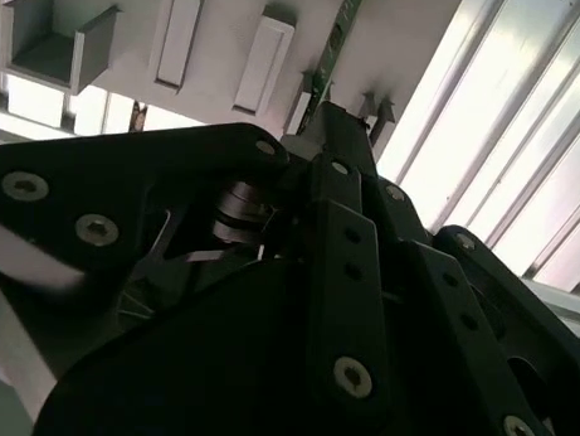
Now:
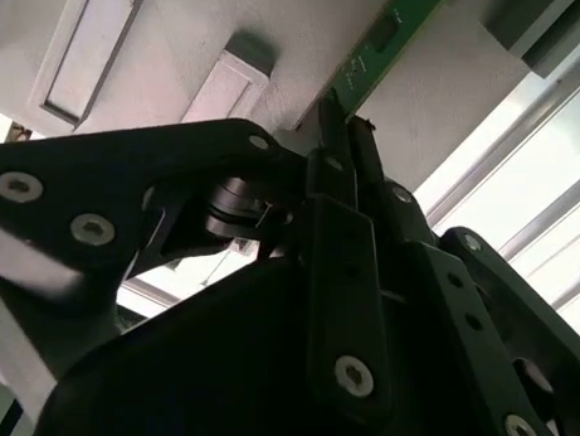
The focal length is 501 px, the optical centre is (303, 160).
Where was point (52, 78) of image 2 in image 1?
[157, 62]
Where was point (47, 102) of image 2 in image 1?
[157, 79]
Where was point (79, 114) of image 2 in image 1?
[178, 82]
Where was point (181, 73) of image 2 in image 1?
[238, 40]
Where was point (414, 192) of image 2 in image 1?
[415, 90]
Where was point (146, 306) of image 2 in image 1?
hidden
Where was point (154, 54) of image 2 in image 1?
[218, 31]
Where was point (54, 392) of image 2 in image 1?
on the gripper
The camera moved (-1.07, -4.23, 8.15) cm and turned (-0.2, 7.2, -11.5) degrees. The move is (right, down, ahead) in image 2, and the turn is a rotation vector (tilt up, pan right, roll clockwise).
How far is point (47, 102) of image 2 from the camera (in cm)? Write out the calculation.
In image 1: (157, 79)
Lens distortion: small
Without the rotation = (157, 79) rotated by (0.2, -7.2, 11.5) degrees = (107, 38)
Shift in y = 38 - 102 = -64 px
Pixels from centre = 38 - 160 = -122 px
Depth = (focal length × move down - pixels from centre × move ahead) / shift = (501 × (-4.23) - (-122) × 8.15) / (-64) = (-2119.23 - (-994.3)) / (-64) = -1124.93 / (-64) = 17.6 cm
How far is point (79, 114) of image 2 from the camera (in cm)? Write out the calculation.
In image 1: (178, 82)
Lens distortion: small
Without the rotation = (178, 82) rotated by (0.2, -7.2, 11.5) degrees = (128, 46)
Shift in y = 46 - 114 = -68 px
Pixels from centre = 46 - 160 = -114 px
Depth = (focal length × move down - pixels from centre × move ahead) / shift = (501 × (-4.23) - (-114) × 8.15) / (-68) = (-2119.23 - (-929.1)) / (-68) = -1190.13 / (-68) = 17.5 cm
